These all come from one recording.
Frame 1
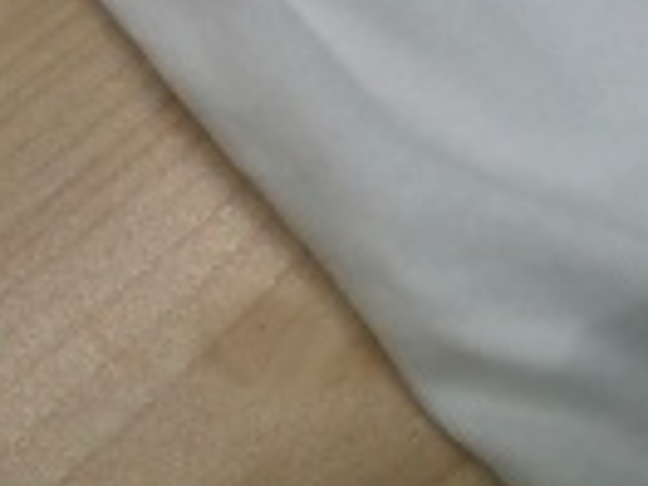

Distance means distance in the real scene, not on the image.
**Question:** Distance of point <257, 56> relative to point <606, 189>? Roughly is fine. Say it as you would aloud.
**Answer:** thirty-seven millimetres

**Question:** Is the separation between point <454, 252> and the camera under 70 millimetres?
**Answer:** no

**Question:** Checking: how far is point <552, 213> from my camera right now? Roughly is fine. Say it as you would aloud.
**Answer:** one hundred nine millimetres

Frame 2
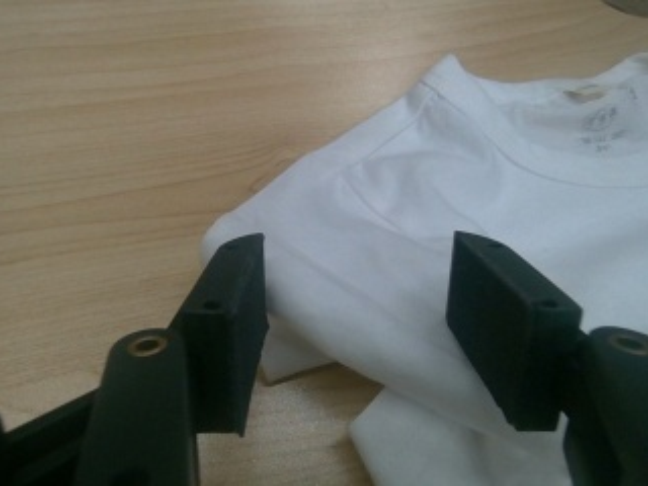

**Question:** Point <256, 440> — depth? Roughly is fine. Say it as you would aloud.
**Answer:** one hundred fourteen millimetres

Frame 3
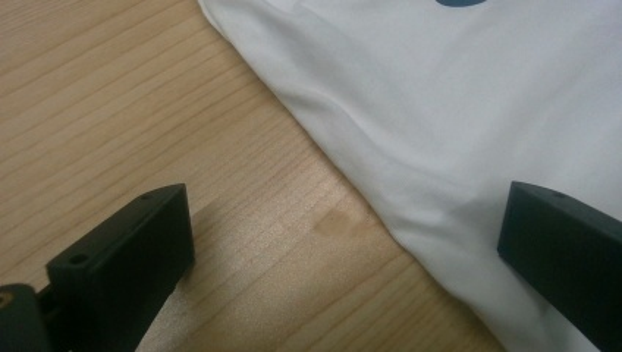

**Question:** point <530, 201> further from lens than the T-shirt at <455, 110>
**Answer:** no

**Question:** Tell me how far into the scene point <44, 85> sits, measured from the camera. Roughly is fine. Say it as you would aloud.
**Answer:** one hundred twenty-one millimetres

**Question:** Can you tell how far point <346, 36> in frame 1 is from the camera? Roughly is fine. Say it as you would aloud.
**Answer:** one hundred fourteen millimetres

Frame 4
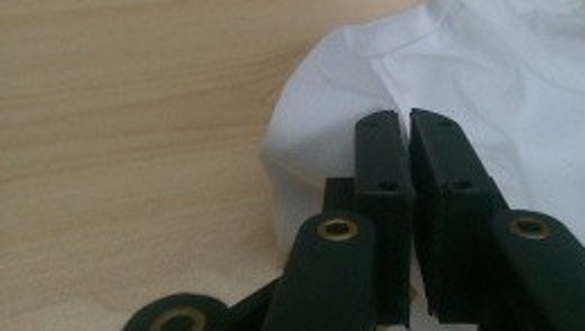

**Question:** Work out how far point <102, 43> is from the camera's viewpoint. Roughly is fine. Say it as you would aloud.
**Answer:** one hundred seventy-three millimetres

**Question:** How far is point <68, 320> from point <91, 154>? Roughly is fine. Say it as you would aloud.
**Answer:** forty-seven millimetres

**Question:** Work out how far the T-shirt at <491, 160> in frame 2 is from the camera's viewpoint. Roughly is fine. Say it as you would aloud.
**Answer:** one hundred seventy-one millimetres

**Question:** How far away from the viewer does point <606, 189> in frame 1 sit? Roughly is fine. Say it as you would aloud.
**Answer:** one hundred eleven millimetres

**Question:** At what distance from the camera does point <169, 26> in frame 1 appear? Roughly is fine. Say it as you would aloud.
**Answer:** one hundred twelve millimetres

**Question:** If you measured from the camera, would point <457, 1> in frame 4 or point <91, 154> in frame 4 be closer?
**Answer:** point <91, 154> in frame 4

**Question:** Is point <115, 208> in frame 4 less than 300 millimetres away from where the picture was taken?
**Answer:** yes

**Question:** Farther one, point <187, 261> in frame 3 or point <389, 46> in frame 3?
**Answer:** point <389, 46> in frame 3

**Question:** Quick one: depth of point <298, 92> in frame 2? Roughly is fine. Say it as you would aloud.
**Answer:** one hundred eighty-five millimetres

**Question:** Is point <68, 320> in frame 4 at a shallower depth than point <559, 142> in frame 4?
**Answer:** yes

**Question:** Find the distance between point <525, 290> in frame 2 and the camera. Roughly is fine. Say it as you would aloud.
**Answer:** seventy-five millimetres

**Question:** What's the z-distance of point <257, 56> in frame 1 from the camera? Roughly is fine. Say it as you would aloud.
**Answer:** one hundred twelve millimetres

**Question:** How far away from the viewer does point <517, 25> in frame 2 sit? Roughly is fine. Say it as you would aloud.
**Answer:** two hundred forty millimetres

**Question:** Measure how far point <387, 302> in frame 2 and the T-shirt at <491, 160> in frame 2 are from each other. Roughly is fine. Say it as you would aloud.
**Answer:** ninety-seven millimetres

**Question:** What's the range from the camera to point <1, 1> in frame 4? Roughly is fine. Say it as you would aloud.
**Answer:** one hundred seventy-nine millimetres

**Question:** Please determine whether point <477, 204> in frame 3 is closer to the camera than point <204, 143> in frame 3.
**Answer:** yes

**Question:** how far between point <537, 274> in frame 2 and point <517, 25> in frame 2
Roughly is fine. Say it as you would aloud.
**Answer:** two hundred thirteen millimetres

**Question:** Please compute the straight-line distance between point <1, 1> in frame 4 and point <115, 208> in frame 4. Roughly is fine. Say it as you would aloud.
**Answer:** ninety-three millimetres

